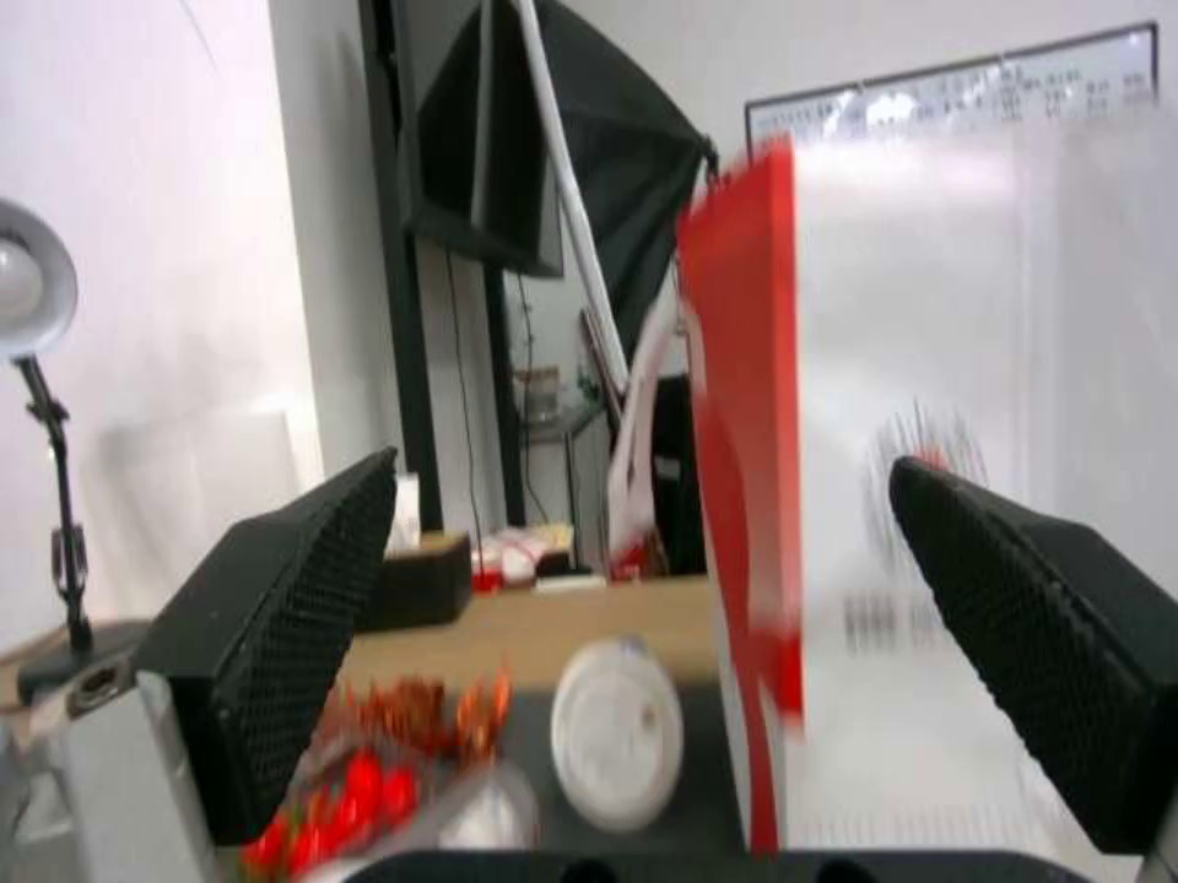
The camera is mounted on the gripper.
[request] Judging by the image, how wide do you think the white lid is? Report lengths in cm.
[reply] 8.8 centimetres wide.
